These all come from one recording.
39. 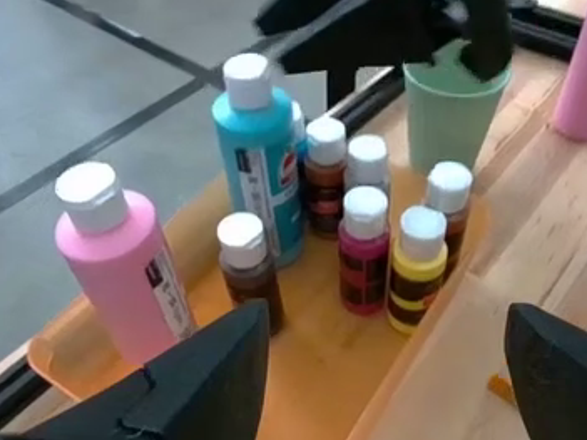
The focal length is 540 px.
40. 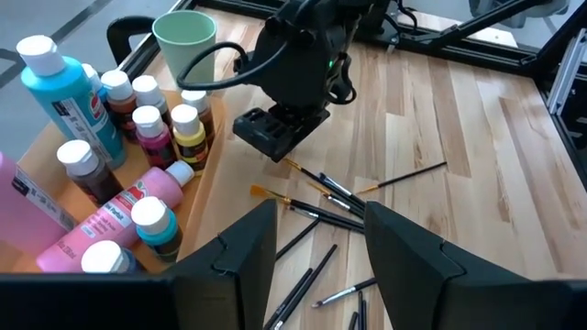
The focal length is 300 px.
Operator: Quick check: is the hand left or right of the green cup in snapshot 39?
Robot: Left.
